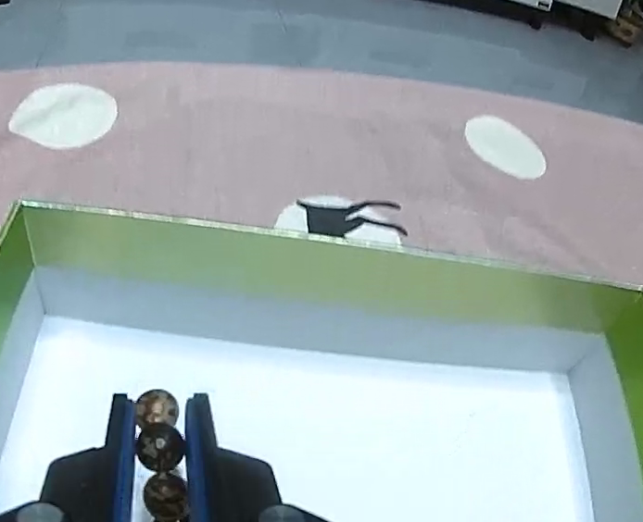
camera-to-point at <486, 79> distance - 60.1in
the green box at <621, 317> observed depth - 9.8in
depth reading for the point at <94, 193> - 11.6in
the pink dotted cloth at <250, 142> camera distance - 13.9in
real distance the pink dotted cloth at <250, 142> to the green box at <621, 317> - 9.4in
